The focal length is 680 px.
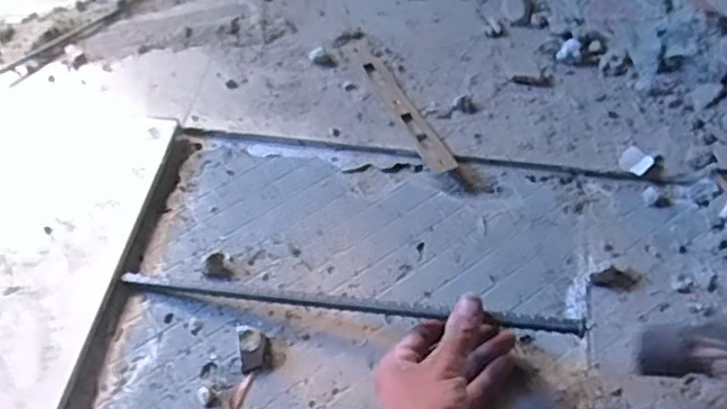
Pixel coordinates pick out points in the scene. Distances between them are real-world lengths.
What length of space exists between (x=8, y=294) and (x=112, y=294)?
0.088 meters

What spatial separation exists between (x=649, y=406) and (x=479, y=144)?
0.273 m

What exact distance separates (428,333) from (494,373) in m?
0.059

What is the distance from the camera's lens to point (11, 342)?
551 mm

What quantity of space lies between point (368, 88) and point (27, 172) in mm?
339

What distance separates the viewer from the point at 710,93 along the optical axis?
2.168 feet

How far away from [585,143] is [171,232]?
0.396 meters

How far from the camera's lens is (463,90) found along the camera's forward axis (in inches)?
27.44

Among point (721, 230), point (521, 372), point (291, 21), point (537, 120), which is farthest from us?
point (291, 21)

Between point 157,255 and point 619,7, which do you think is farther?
point 619,7

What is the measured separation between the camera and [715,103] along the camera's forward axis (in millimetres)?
658

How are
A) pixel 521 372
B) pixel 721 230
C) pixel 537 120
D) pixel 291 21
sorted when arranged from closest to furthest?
pixel 521 372 < pixel 721 230 < pixel 537 120 < pixel 291 21

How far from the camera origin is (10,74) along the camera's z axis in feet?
2.394

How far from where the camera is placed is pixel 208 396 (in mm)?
533

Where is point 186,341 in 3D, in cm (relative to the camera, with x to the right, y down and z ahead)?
(-14.5, 11.2, 56.1)

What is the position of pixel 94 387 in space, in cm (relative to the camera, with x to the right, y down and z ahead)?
(-21.3, 14.5, 54.3)

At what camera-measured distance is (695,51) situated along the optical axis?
650 mm

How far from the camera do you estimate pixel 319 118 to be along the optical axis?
684mm

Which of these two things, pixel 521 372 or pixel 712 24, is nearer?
pixel 521 372

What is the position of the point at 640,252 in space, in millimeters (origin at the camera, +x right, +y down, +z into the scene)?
(239, 41, 592)

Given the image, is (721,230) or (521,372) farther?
(721,230)

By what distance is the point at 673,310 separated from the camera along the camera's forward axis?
1.844ft

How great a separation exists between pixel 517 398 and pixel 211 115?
398mm
